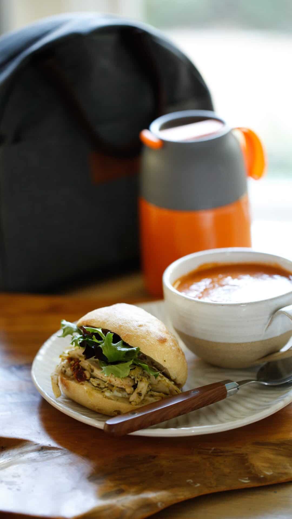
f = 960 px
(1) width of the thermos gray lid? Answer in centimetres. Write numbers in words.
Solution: ten centimetres
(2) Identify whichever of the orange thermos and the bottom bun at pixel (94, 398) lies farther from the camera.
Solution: the orange thermos
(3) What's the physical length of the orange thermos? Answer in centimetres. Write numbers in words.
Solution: eighteen centimetres
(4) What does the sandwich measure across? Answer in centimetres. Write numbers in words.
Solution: ten centimetres
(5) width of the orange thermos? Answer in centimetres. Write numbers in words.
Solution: eleven centimetres
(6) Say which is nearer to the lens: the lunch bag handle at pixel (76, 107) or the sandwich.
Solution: the sandwich
